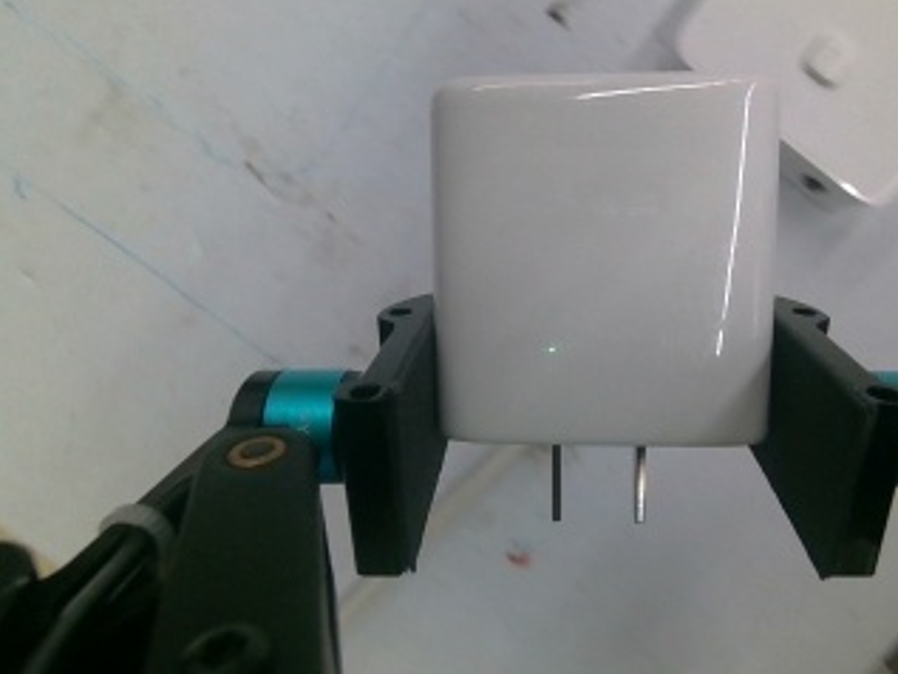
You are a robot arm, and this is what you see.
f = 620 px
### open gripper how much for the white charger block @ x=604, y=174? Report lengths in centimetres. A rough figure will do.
about 5cm

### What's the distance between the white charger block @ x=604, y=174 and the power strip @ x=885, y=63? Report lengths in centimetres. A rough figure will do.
about 15cm

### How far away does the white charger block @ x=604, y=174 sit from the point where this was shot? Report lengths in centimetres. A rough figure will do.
about 9cm

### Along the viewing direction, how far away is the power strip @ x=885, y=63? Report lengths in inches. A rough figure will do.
about 7in

